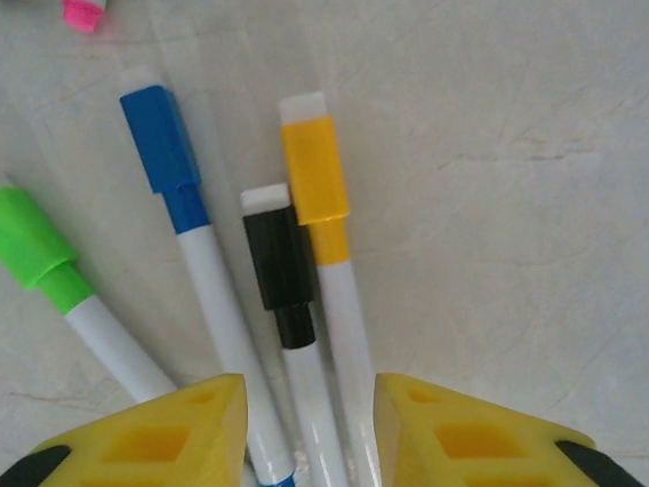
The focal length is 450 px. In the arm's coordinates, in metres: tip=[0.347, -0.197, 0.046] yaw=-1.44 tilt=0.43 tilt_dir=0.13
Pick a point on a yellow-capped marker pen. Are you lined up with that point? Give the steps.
Yellow-capped marker pen: at (309, 130)
Going straight down, the gripper lands at: (309, 367)
Offset right in the picture ~ 0.000 m
Offset up in the picture ~ 0.058 m
Picture right, in the arm's axes = (cos(yaw), sin(yaw)) = (cos(-1.44), sin(-1.44)) = (0.130, -0.991)
Picture up, in the arm's axes = (-sin(yaw), cos(yaw)) = (0.991, 0.130)
Move = offset right * picture right + offset up * picture up = 0.000 * (0.130, -0.991) + 0.058 * (0.991, 0.130) = (0.057, 0.008) m
Target = tip + move = (0.347, -0.197) + (0.057, 0.008) = (0.404, -0.189) m
Distance to move = sqrt(0.057**2 + 0.008**2) = 0.058 m
Lined up (within 0.02 m)? 0.058 >= 0.02, so no
